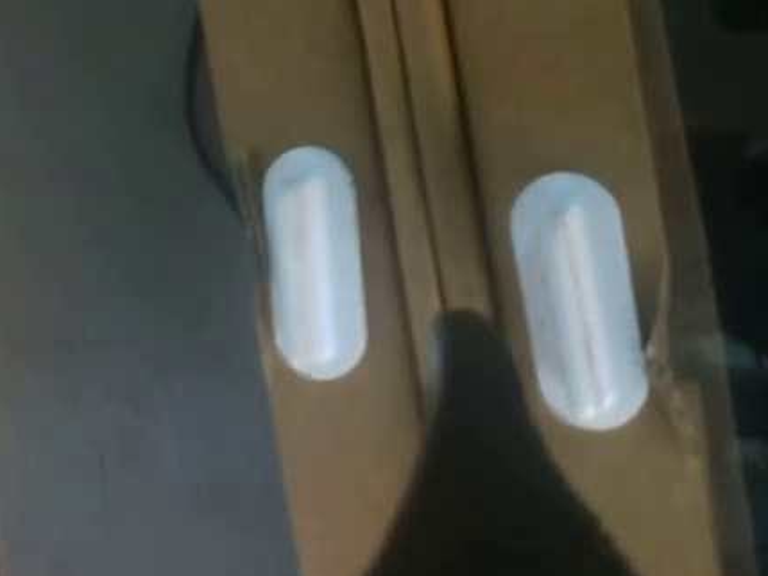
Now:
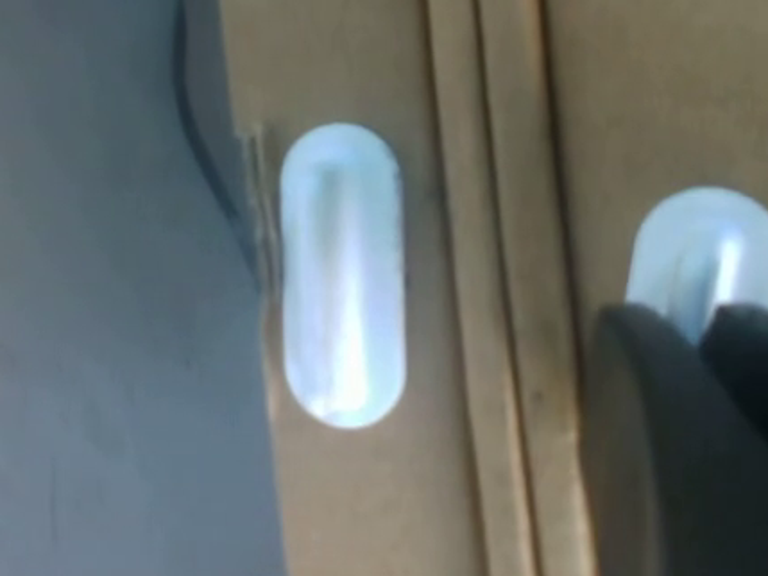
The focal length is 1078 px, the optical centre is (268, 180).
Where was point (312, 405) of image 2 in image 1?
[296, 363]
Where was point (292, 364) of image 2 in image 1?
[280, 333]
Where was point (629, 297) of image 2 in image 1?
[522, 266]
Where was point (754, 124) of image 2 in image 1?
[604, 132]
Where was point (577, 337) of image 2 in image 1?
[489, 298]
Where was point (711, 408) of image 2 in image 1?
on the gripper
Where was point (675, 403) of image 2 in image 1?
on the gripper
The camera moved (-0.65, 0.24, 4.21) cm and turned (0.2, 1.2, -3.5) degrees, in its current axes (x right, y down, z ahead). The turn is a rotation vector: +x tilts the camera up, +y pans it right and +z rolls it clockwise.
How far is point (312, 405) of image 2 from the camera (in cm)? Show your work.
Same point in image 1: (296, 363)
Lens distortion: small
With the camera's turn undone = (296, 363) rotated by (-0.2, -1.2, 3.5) degrees = (262, 368)
Shift in x = 262 - 312 = -50 px
Pixels from centre = 262 - 268 = -6 px
Depth = (focal length * move right - pixels from centre * move ahead) / shift = (1078 * (-0.65) - (-6) * 4.21) / (-50) = (-700.7 - (-25.26)) / (-50) = -675.44 / (-50) = 13.5 cm
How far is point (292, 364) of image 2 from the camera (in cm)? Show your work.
Same point in image 1: (280, 333)
Lens distortion: small
With the camera's turn undone = (280, 333) rotated by (-0.2, -1.2, 3.5) degrees = (248, 337)
Shift in x = 248 - 292 = -44 px
Pixels from centre = 248 - 268 = -20 px
Depth = (focal length * move right - pixels from centre * move ahead) / shift = (1078 * (-0.65) - (-20) * 4.21) / (-44) = (-700.7 - (-84.2)) / (-44) = -616.5 / (-44) = 14.0 cm
